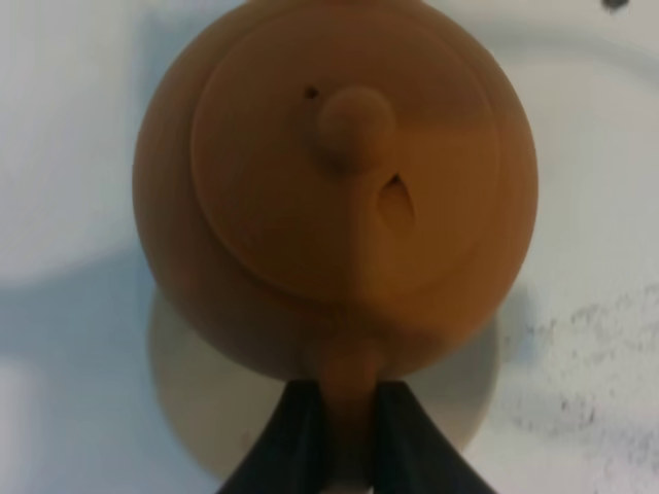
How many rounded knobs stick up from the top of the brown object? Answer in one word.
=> One
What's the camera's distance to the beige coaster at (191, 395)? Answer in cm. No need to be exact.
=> 20 cm
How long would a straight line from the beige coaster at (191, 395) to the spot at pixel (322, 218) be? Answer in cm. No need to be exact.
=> 11 cm
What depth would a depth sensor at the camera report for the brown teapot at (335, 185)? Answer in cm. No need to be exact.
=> 11 cm
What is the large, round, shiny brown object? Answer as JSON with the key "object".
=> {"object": "teapot"}
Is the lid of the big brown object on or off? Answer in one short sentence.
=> The lid is on.
